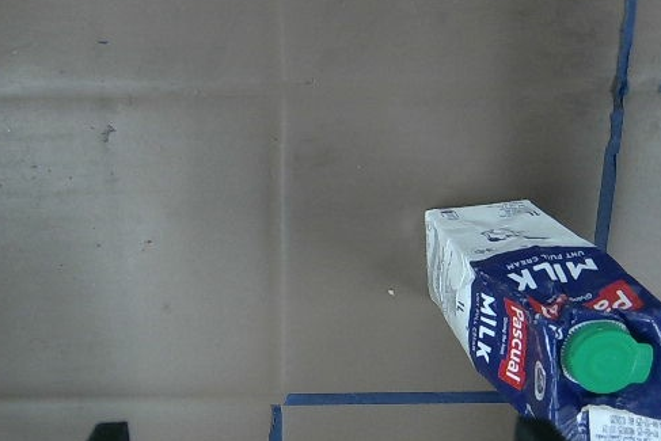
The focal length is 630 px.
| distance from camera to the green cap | 27.4 cm |
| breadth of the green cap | 3.8 cm |
